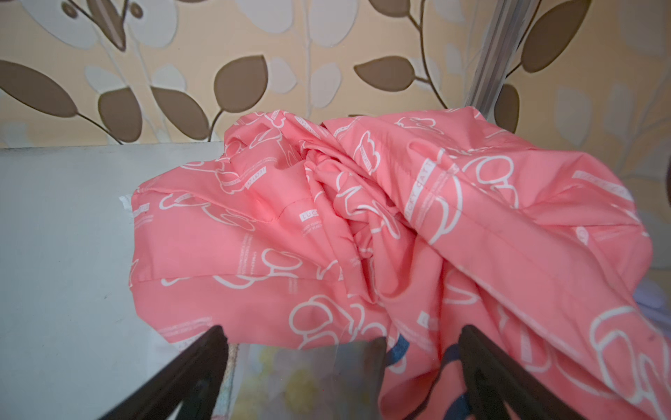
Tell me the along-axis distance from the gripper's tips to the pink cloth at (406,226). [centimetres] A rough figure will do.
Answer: 7 centimetres
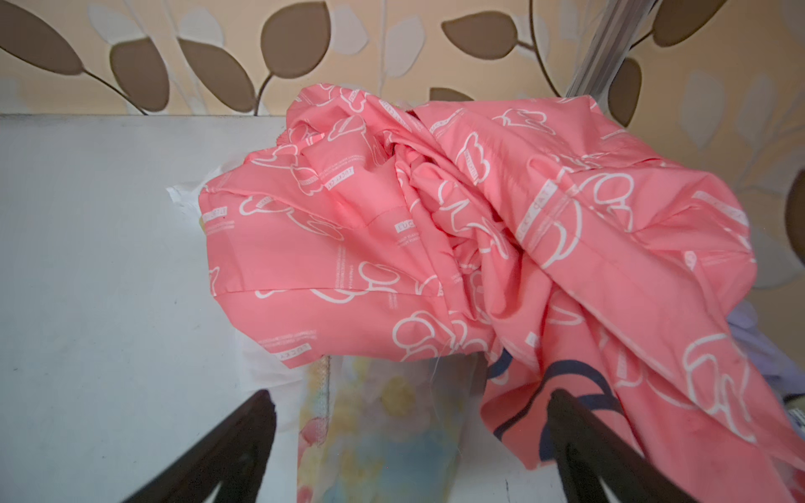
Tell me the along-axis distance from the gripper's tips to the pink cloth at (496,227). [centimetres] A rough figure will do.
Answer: 10 centimetres
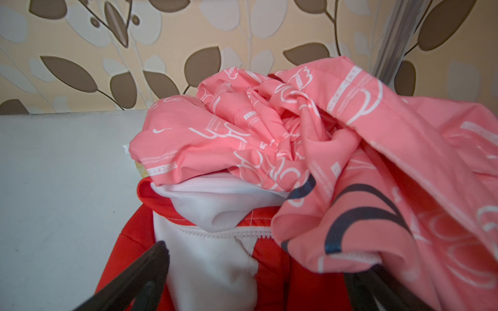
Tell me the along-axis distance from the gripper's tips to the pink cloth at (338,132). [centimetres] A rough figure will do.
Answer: 4 centimetres
